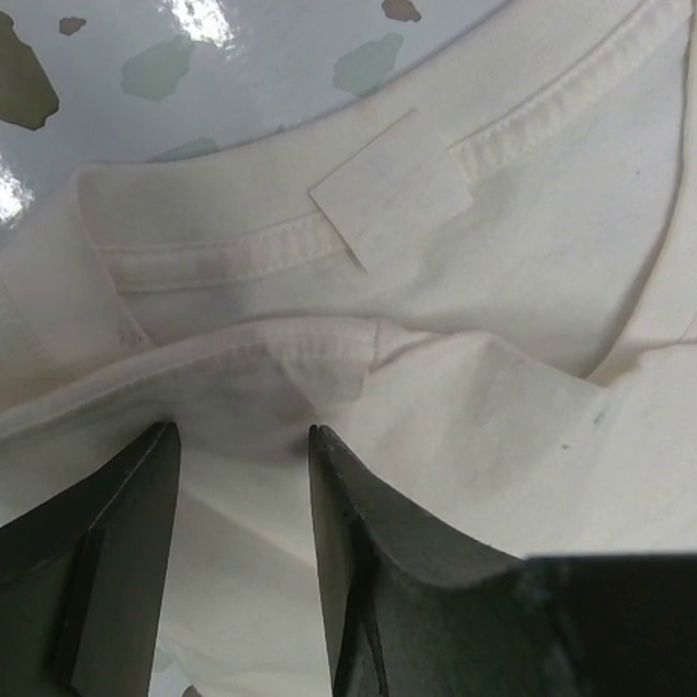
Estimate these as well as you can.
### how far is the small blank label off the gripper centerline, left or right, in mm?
Roughly 35 mm right.

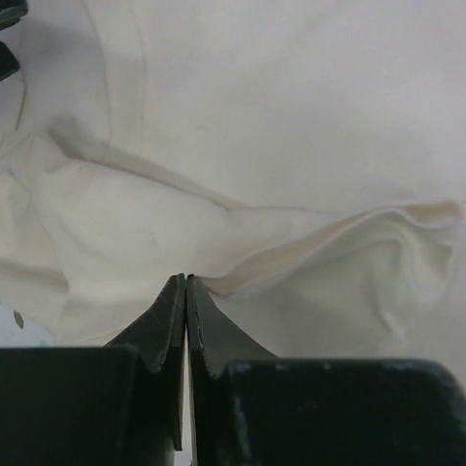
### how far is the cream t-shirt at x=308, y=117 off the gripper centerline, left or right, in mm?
Roughly 50 mm right.

